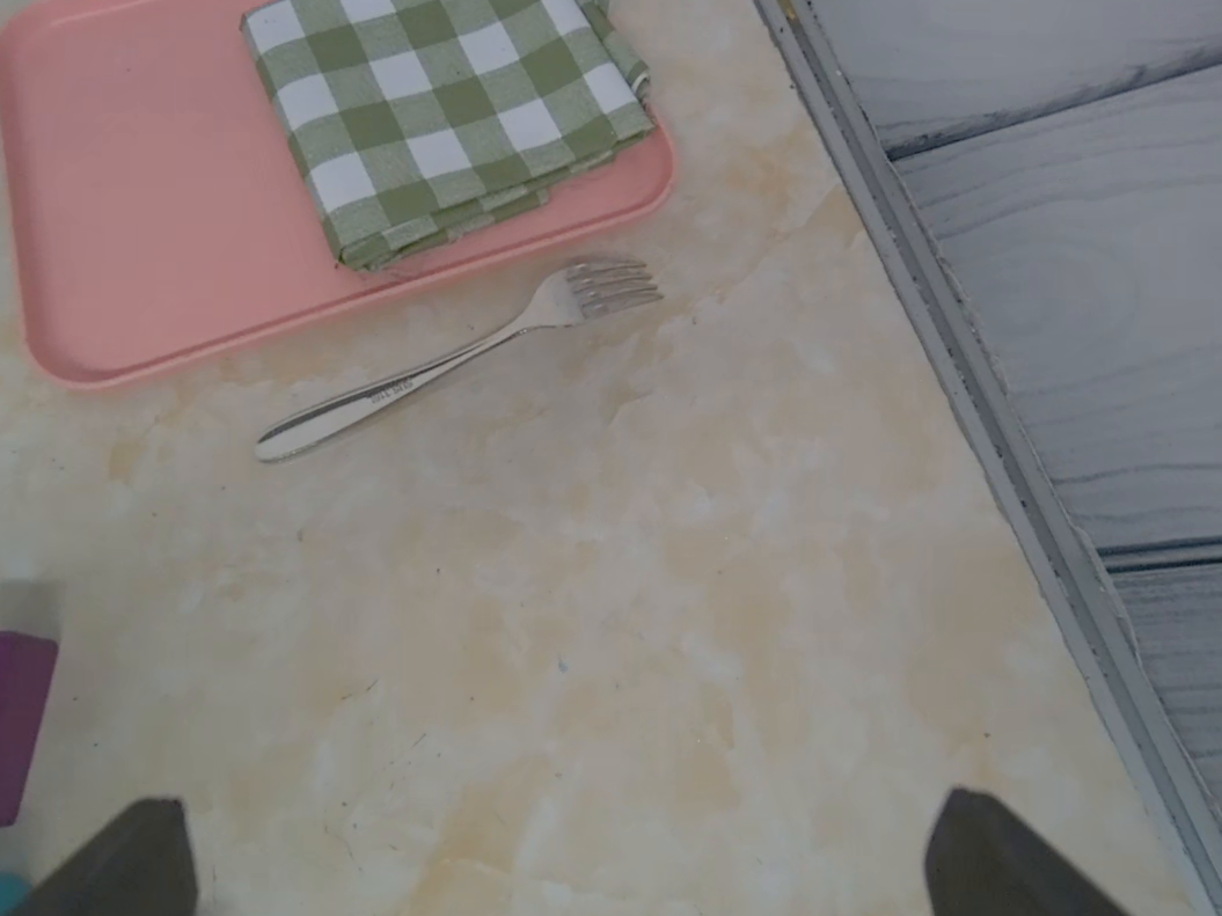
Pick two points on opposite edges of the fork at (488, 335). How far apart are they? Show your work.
True span ~ 18.3 cm
Endpoints: (266, 431), (646, 268)
Span in pixels = sqrt((646 - 266)**2 + (431 - 268)**2) = 413 px
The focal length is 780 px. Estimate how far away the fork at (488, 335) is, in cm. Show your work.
Distance from the camera = focal length * true span / span in pixels = 780 * 18.3 / 413 = 34.6 cm
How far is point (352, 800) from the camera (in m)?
0.28
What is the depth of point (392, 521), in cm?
32.2
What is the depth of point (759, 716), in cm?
30.1
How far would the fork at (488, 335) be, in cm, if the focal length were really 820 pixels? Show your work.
Distance from the camera = focal length * true span / span in pixels = 820 * 18.3 / 413 = 36.3 cm
